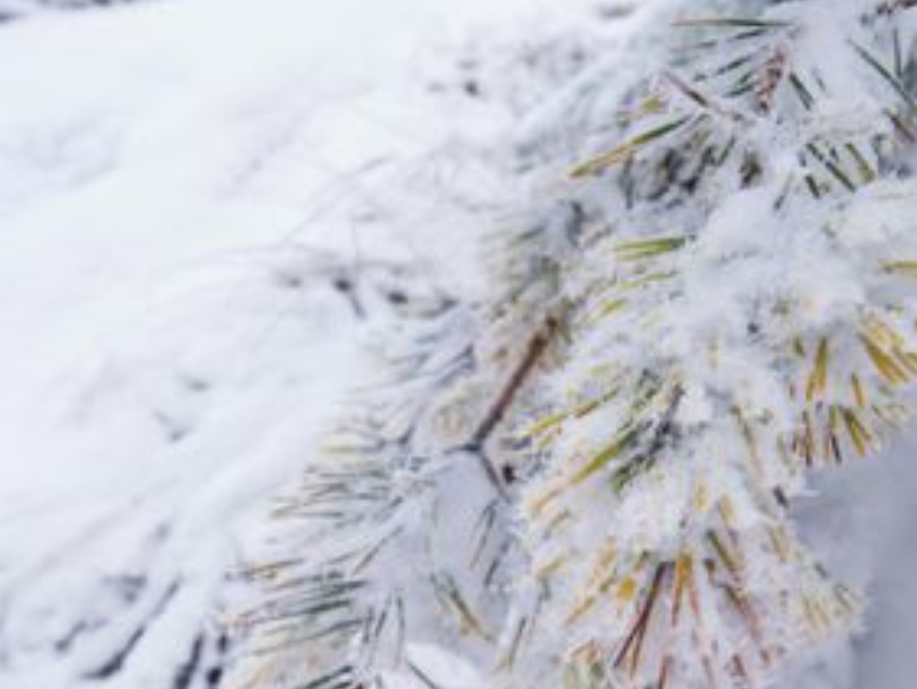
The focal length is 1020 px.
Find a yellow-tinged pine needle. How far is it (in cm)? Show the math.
Position in the image: (624, 151)
Edges: (572, 177), (686, 119)
Apparent size = sqrt((686 - 572)^2 + (177 - 119)^2) = 128 px
Real size: about 5.8 cm
Distance = focal length * real size / apparent size = 1020 * 5.8 / 128 = 46.2 cm
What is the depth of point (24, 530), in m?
1.030
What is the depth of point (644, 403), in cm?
40.2
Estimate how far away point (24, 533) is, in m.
1.028
